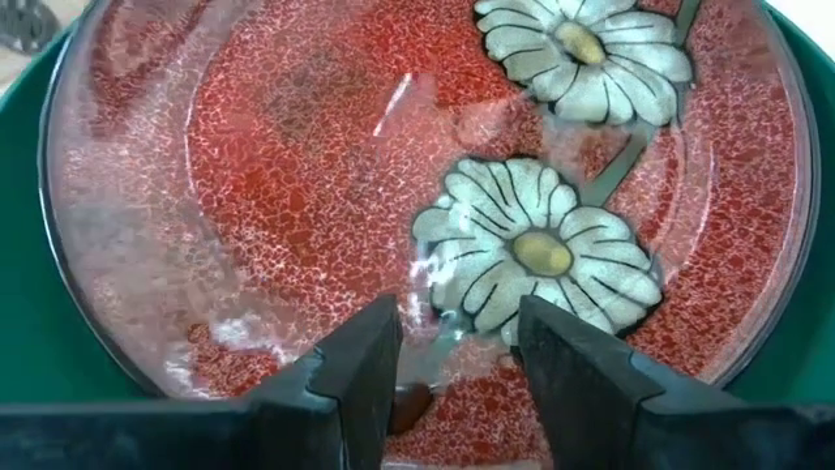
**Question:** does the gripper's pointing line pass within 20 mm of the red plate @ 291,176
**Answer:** no

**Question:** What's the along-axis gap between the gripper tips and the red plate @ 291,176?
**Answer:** 4.1 cm

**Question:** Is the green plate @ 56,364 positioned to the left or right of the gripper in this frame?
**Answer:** left

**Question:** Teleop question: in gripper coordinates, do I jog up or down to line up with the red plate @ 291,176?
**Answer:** up

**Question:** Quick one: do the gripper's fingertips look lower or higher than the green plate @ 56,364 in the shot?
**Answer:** higher

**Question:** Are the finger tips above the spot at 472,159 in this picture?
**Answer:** no

